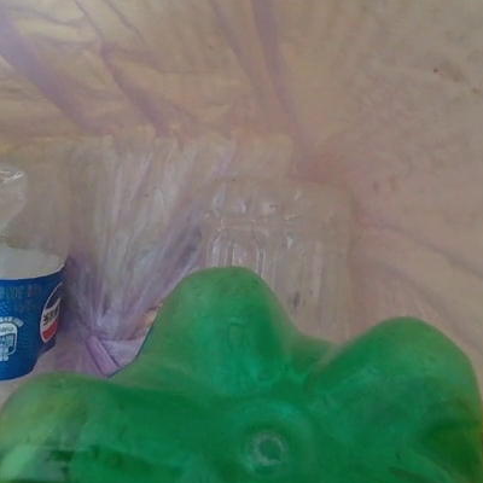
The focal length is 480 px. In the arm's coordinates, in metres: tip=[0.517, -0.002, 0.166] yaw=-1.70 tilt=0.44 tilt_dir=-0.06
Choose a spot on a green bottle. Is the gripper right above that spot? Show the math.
Green bottle: pixel (243, 423)
Going straight down, the gripper lands at: (254, 411)
Gap right in the image ≈ -0.001 m
Gap up in the image ≈ 0.012 m, ignoring height (the point only appears below the landing spot because of the viewpoint)
Image right, in the arm's axes = (cos(yaw), sin(yaw)) = (cos(-1.70), sin(-1.70)) = (-0.129, -0.992)
Image up, in the arm's axes = (-sin(yaw), cos(yaw)) = (0.992, -0.129)
Move = gap right · image right + gap up · image up = -0.001 · (-0.129, -0.992) + 0.012 · (0.992, -0.129) = (0.012, -0.001) m
New position = tip + move = (0.517, -0.002) + (0.012, -0.001) = (0.529, -0.003) m
Length of the move = √(0.012² + (-0.001)²) = 0.012 m
Lined up (within 0.02 m)? 0.012 < 0.02, so yes
